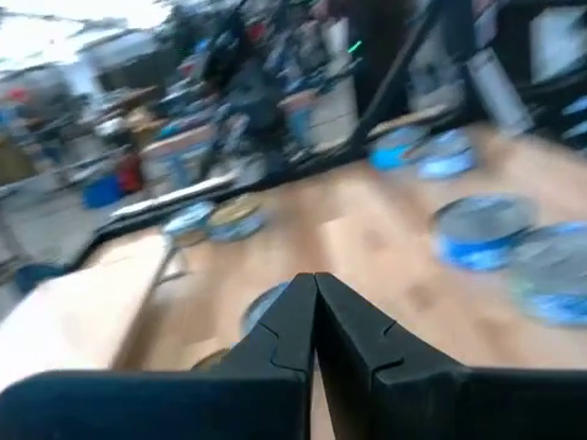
- The spot at pixel (338, 334) and the spot at pixel (482, 257): which of them is farther from the lens?
1. the spot at pixel (482, 257) 2. the spot at pixel (338, 334)
- 1
- What's the distance to the spot at pixel (84, 314) from the camera position?
1. 65 centimetres 2. 41 centimetres
- 2
- Let me know the depth of the spot at pixel (333, 198).
1. 60 centimetres 2. 33 centimetres
- 1
- Depth check: which is nearer the camera, the spot at pixel (50, 215) or the spot at pixel (541, 355)?
1. the spot at pixel (50, 215) 2. the spot at pixel (541, 355)
- 2
- How distant is the spot at pixel (50, 215) from the spot at pixel (338, 334)?
1. 522 centimetres 2. 786 centimetres
- 1
- Does the spot at pixel (32, 256) sit beyond the 210 centimetres mark from the camera?
1. Yes 2. No
- 1
